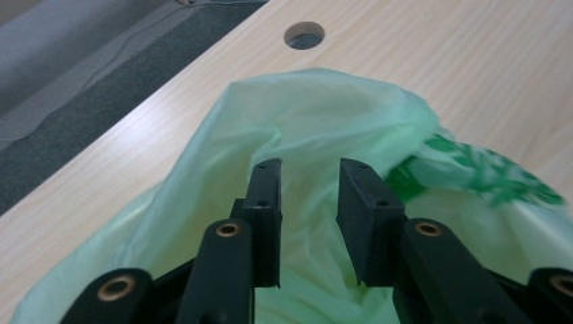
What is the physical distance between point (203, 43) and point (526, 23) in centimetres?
125.9

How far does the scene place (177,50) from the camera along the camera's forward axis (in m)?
1.332

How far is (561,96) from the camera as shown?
0.877ft

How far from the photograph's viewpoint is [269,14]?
0.379 metres

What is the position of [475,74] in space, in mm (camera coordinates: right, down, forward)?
(192, -88, 292)

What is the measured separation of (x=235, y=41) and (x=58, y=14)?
186.6cm

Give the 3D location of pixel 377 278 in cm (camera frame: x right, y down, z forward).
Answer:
(2.5, 3.1, 7.8)

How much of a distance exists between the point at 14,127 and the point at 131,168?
1400mm

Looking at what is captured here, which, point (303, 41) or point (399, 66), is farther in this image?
point (303, 41)

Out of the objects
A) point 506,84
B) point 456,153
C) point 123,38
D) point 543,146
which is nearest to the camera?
point 456,153

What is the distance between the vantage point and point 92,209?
283mm

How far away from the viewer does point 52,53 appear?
1.466 meters

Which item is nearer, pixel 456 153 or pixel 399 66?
pixel 456 153

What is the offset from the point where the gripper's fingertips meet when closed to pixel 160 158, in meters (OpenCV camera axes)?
(-0.139, -0.010, 0.187)

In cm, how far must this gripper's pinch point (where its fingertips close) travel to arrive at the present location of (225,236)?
5.2

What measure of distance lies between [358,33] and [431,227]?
0.322 metres

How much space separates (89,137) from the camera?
1.167 m

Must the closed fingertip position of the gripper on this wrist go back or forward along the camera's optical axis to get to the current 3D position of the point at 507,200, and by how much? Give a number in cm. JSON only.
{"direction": "back", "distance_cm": 3.4}

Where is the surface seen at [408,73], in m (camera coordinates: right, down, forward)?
(0.130, -0.093, 0.304)

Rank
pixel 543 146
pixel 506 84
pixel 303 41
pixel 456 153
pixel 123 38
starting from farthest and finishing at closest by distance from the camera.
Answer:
pixel 123 38
pixel 303 41
pixel 506 84
pixel 543 146
pixel 456 153

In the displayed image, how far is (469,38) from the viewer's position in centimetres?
31.5

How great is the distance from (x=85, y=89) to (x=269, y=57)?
131.3 cm

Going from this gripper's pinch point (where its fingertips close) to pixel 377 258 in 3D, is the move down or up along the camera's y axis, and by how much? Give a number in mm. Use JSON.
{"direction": "down", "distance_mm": 19}

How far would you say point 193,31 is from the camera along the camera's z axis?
1379 millimetres

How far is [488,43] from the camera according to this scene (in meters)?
0.308

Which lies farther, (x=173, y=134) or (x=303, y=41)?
(x=303, y=41)

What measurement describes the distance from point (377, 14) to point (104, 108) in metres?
1.241
